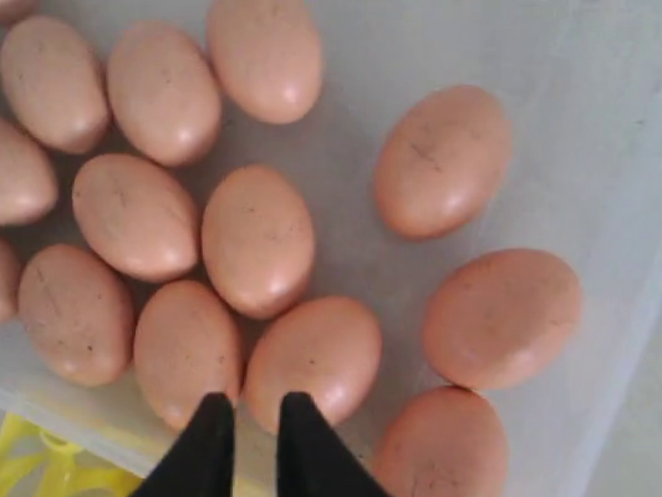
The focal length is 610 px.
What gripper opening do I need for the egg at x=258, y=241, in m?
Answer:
It's about 0.041 m across.
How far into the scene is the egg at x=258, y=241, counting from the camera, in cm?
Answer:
20.9 cm from the camera.
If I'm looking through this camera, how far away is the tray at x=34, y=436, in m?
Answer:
Its depth is about 0.240 m.
